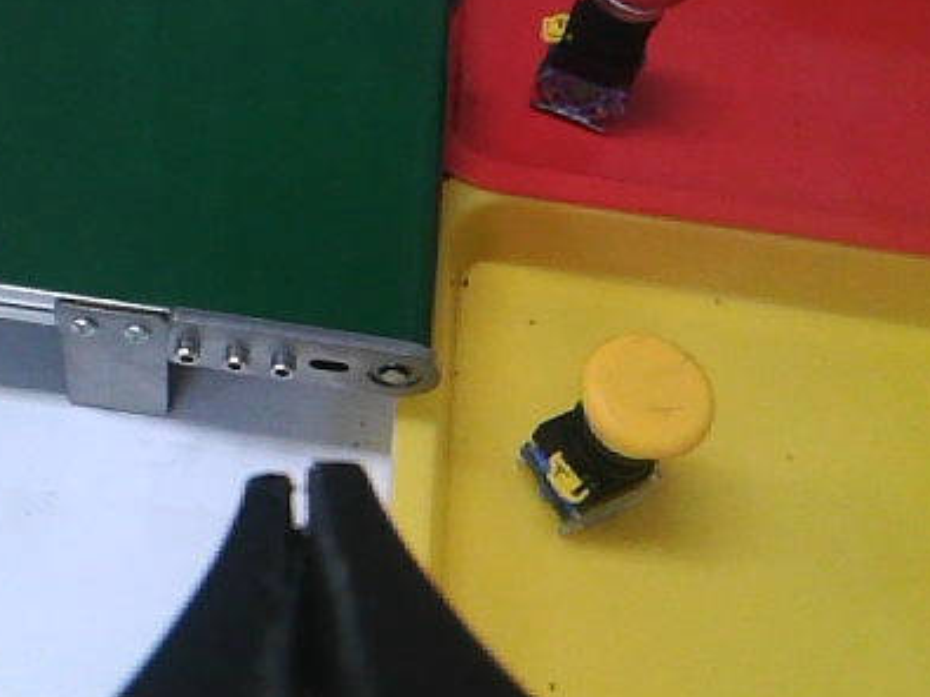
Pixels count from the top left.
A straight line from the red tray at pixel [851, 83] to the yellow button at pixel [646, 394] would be 24 centimeters long.
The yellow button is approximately 4 centimeters in width.
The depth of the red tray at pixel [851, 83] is 50 centimeters.
